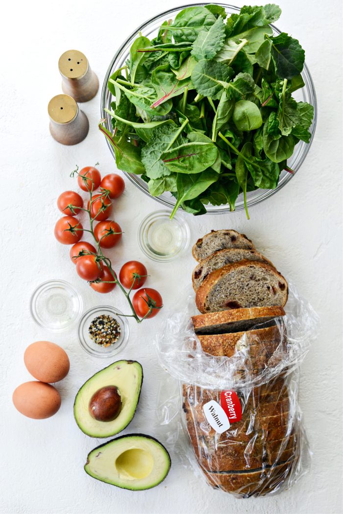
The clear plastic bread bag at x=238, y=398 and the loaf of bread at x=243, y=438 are 0.05 meters apart.
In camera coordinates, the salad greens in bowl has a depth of 0.74 meters.
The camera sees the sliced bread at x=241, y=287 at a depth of 0.84 meters.
